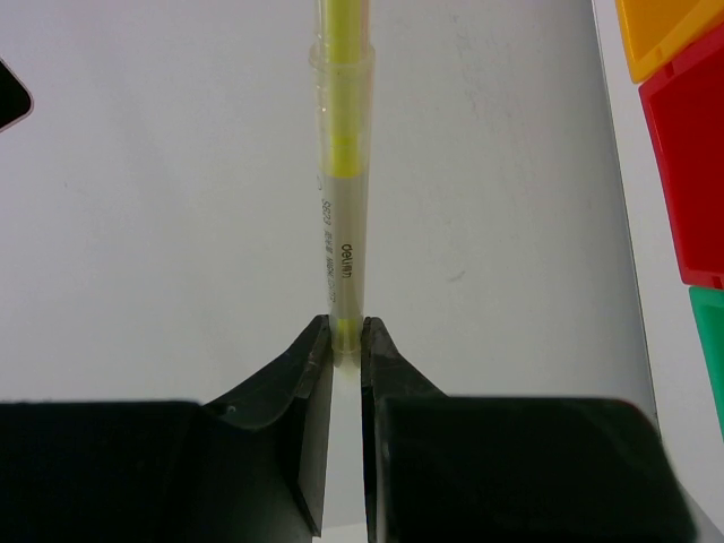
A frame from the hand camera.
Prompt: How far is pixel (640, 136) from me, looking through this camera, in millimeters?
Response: 417 mm

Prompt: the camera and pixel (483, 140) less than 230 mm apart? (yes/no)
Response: no

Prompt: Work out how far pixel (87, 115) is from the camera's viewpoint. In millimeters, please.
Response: 561 mm

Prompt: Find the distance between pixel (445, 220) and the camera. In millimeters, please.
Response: 589 mm

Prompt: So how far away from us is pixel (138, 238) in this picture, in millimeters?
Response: 598 mm

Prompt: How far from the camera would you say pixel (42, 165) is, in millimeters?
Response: 583 mm

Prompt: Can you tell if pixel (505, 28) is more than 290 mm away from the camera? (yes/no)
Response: yes

